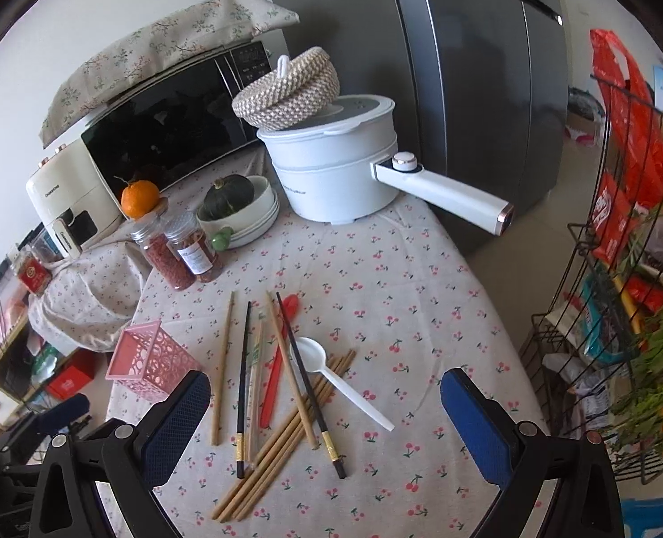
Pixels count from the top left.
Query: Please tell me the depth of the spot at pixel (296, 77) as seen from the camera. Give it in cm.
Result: Roughly 30.2 cm.
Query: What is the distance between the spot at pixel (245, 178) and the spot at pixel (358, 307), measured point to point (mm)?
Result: Roughly 322 mm.
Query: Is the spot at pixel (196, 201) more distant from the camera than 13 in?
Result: Yes.
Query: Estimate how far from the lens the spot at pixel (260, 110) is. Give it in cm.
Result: Roughly 33.0 cm.
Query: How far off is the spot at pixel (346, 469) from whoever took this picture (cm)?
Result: Roughly 21.0 cm.
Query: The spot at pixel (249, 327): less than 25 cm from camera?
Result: No.
